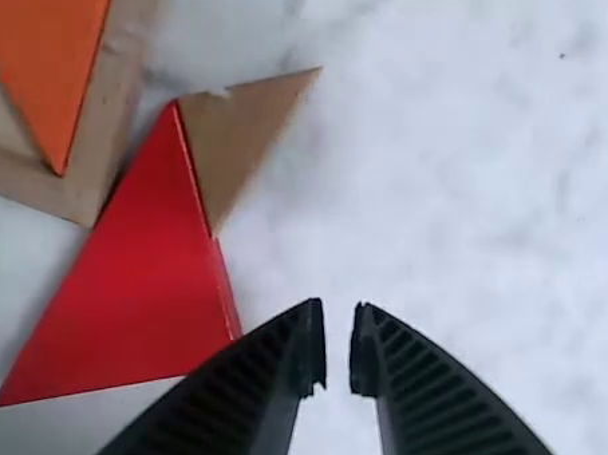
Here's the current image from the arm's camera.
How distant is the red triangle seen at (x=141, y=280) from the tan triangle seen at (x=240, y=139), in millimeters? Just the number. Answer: 43
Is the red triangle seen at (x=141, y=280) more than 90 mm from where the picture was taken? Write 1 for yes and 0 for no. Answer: 1
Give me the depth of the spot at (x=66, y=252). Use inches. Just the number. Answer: 6.3
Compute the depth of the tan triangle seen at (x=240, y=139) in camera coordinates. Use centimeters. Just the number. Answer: 14.2
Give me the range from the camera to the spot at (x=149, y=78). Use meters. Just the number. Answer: 0.146
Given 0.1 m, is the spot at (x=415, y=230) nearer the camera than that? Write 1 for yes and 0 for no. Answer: 0
